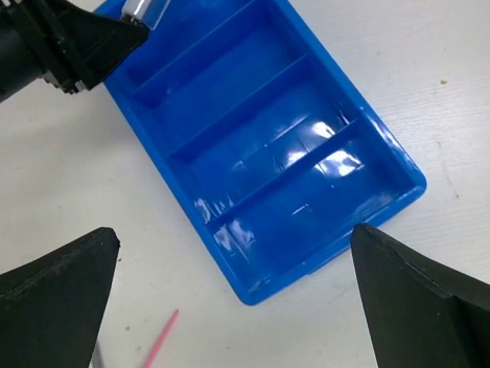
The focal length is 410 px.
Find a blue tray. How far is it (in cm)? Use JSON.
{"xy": [272, 151], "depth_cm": 46.4}
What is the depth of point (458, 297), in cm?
8.0
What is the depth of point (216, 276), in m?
0.47
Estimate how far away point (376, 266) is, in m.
0.12
